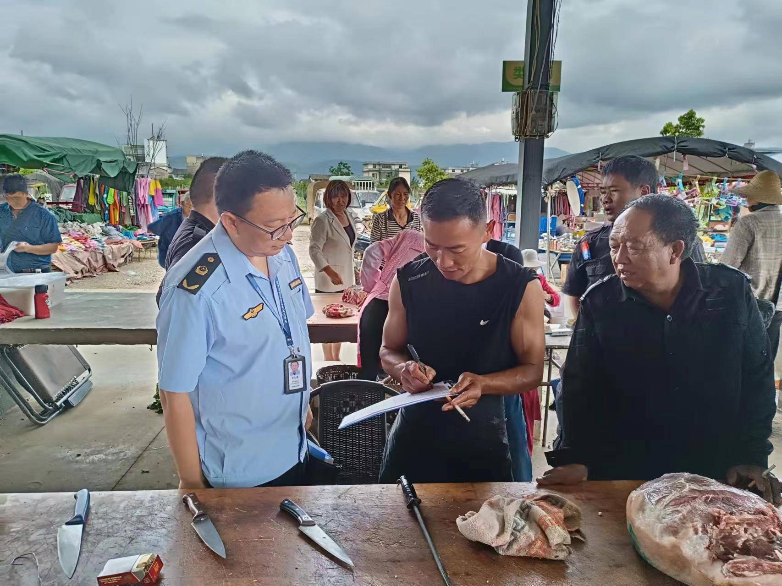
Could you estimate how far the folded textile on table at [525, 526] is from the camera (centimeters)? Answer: Depth: 107.7 centimeters.
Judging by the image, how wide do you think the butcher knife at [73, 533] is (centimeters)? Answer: About 4.2 centimeters.
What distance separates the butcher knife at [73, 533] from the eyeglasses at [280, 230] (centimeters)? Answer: The distance is about 68.3 centimeters.
